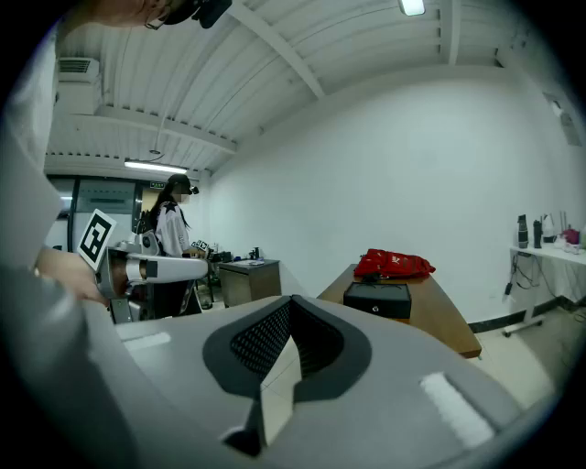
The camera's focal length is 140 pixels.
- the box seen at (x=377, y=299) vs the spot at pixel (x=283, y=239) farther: The spot at pixel (x=283, y=239)
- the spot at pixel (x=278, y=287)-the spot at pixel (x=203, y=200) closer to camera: The spot at pixel (x=278, y=287)
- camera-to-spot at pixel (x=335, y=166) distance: 1.27 m
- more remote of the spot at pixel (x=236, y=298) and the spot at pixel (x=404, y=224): The spot at pixel (x=236, y=298)
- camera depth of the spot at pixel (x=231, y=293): 1.65 m
